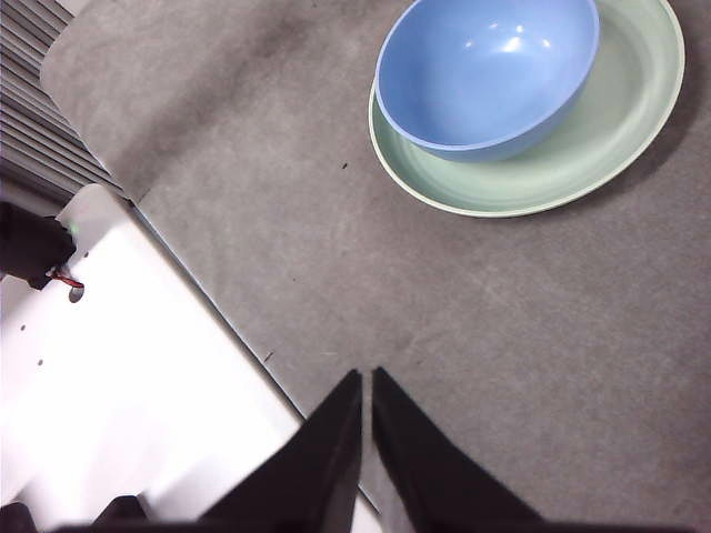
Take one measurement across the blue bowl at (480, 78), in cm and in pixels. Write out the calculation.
Physical size ≈ 13.4 cm
Edges: (377, 81), (584, 81)
Size in pixels = 584 − 377 = 207 px
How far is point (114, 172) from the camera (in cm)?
50.7
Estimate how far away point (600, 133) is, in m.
0.310
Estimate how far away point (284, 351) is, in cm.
36.2
